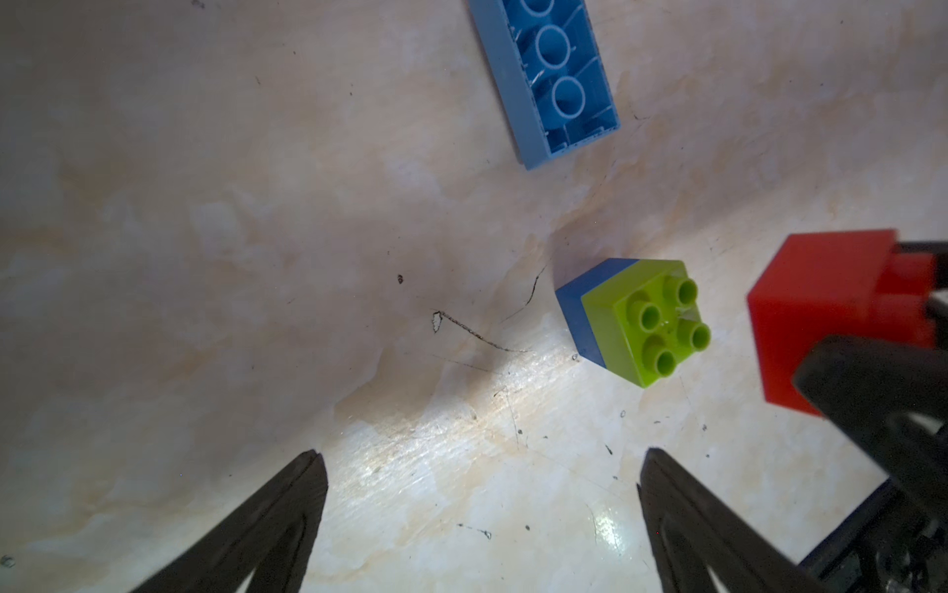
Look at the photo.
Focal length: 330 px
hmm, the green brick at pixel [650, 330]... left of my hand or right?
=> right
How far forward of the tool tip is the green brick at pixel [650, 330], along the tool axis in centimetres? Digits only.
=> 2.8
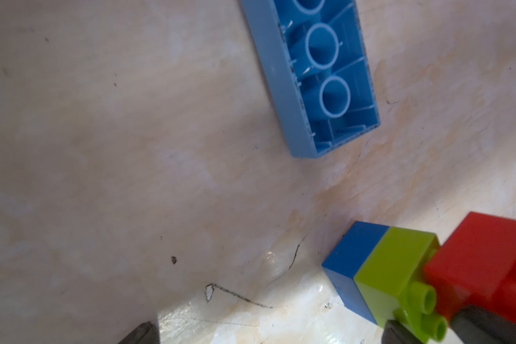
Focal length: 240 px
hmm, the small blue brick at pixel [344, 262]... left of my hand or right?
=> right
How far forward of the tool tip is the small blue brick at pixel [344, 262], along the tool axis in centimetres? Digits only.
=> 2.6
